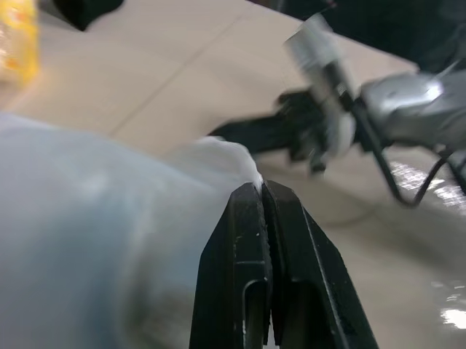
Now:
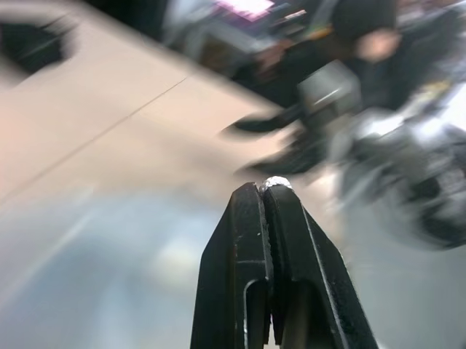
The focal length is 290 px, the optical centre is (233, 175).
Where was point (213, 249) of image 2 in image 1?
on the gripper
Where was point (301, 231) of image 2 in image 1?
on the gripper
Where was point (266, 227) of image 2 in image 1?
on the gripper
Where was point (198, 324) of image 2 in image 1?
on the gripper
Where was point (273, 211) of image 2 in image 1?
on the gripper
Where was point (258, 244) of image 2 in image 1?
on the gripper
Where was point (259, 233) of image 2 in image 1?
on the gripper
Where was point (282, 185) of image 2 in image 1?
on the gripper
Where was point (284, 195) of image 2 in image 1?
on the gripper
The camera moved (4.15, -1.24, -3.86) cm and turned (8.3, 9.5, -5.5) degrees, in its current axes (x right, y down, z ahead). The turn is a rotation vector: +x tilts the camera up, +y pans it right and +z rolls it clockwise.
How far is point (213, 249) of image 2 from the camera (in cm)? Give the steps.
In image 1: it moves with the camera, so can't triangulate
Depth by eye ≈ 6.7 cm
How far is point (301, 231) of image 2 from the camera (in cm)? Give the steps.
In image 1: it moves with the camera, so can't triangulate
Depth by eye ≈ 6.7 cm
